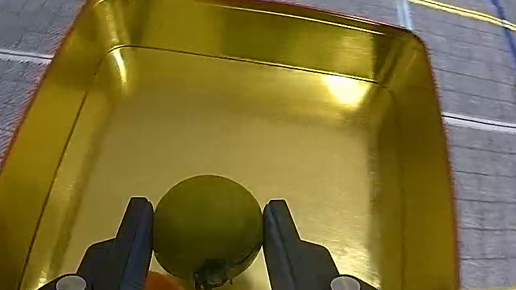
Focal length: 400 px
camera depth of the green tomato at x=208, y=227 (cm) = 10.9
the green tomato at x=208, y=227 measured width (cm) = 3.6
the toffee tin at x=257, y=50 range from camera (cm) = 21.9
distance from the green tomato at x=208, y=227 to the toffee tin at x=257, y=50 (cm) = 13.0
